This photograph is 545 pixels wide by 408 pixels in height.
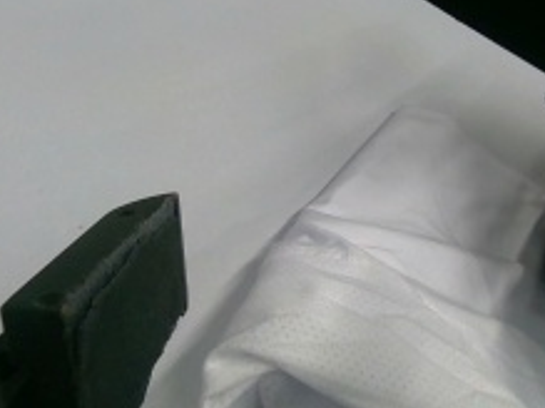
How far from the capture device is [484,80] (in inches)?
15.01

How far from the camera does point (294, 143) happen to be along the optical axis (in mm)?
264

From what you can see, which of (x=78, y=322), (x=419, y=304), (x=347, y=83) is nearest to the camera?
(x=78, y=322)

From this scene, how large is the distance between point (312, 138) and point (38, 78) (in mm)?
123

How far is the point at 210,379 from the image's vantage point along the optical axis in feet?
0.463

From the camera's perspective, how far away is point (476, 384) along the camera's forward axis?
0.154 metres

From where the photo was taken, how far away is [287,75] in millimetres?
304

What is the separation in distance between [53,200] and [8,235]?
0.066ft

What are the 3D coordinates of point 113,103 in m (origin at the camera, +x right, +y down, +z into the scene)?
(-0.067, -0.044, 0.244)

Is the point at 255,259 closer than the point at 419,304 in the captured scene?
No

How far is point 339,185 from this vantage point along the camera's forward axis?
0.817 ft

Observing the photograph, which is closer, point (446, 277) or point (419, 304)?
point (419, 304)

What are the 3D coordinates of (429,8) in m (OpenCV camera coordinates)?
(0.134, -0.167, 0.442)

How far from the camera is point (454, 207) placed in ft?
0.867

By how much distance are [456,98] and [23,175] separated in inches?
10.35

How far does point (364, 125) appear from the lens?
0.293m

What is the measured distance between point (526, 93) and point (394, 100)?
139mm

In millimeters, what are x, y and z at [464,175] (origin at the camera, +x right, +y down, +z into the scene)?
(106, -16, 286)

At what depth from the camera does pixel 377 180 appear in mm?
260

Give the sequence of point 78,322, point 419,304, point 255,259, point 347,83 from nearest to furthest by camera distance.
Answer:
point 78,322 < point 419,304 < point 255,259 < point 347,83

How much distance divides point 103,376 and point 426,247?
0.598 ft

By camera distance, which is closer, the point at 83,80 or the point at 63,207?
the point at 63,207

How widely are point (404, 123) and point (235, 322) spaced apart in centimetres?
18.5
